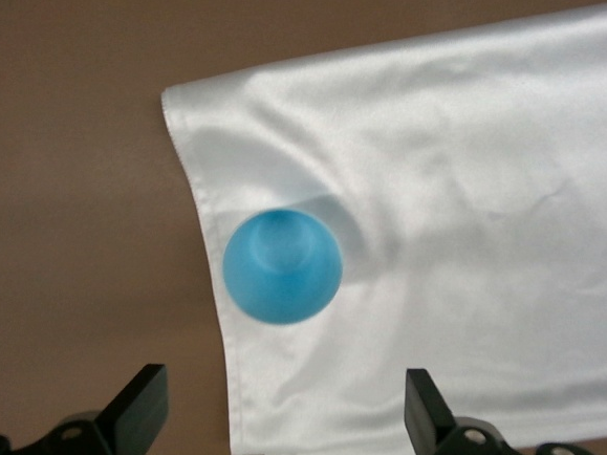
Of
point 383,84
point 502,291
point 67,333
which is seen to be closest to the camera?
point 383,84

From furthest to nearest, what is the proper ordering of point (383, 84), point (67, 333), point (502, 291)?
1. point (67, 333)
2. point (502, 291)
3. point (383, 84)

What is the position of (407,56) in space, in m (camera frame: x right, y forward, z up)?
(0.078, 0.304, 0.129)

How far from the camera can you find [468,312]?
33.8 cm

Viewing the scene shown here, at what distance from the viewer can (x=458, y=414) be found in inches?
13.72

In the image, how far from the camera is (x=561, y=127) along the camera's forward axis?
31.2cm

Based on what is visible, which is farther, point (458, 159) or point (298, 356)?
point (298, 356)

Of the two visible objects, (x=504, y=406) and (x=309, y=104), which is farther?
(x=504, y=406)

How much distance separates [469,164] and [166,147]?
0.242 metres

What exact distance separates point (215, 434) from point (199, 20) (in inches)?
13.89

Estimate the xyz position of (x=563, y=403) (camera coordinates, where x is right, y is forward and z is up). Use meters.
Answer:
(0.226, 0.342, -0.153)

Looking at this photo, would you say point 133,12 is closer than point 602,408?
Yes

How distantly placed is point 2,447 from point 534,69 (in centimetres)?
36.6

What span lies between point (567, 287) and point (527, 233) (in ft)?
0.194

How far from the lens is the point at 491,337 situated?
0.340 metres

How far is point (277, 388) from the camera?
1.157 ft

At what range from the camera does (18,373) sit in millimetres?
367

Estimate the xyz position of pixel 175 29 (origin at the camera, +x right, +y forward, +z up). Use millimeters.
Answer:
(-98, 315, 152)

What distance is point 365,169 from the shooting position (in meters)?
0.321

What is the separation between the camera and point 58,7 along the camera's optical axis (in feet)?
1.036

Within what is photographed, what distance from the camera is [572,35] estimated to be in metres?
0.299

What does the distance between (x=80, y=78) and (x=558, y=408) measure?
48.4 cm

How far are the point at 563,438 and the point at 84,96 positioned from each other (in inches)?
19.61
